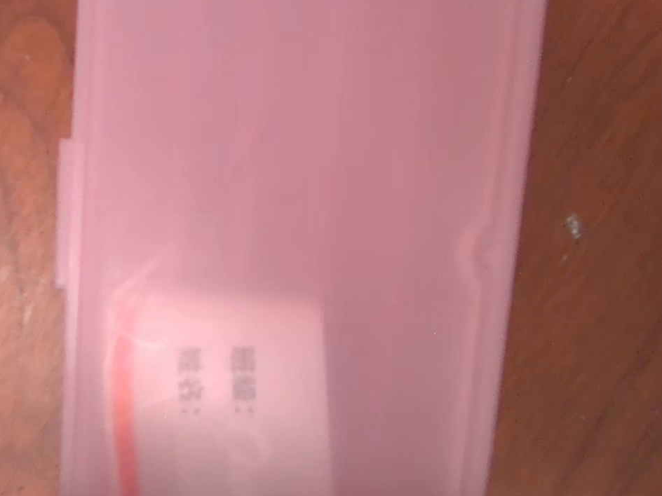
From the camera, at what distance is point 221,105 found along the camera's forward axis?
91mm

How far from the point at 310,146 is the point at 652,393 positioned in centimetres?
11.5

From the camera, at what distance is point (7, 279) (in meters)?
0.11

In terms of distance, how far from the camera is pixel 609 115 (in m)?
0.13

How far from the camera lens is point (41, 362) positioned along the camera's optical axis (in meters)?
0.11

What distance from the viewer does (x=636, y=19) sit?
0.435 feet

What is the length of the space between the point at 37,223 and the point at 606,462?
0.16m

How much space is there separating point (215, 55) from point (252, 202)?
1.08 inches

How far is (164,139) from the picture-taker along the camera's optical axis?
88mm

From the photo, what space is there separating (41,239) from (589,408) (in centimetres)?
15.1

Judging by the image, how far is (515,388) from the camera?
0.436 feet

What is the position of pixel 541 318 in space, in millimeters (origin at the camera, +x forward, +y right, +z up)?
(133, 54, -18)

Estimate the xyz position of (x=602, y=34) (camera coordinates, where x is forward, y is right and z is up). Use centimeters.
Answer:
(13.2, 6.7, 4.9)

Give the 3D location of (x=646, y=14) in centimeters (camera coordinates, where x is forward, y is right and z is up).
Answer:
(13.3, 7.7, 5.4)

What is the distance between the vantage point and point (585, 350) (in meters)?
0.14

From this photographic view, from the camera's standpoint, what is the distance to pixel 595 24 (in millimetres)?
131
